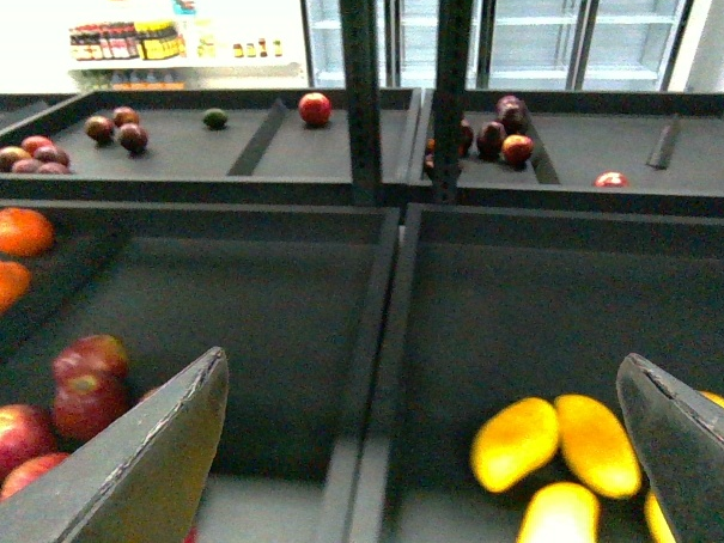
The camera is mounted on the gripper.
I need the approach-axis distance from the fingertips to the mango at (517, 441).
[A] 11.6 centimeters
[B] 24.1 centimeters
[B]
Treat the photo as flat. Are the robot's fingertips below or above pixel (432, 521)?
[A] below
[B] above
[B]
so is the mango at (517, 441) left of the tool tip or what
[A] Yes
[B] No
[B]
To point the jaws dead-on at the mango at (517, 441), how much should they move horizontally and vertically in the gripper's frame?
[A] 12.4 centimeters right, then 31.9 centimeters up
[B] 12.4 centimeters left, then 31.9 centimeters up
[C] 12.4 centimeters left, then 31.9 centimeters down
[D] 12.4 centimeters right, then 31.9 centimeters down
[D]
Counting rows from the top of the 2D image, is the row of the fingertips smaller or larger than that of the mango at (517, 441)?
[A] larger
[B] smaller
[B]
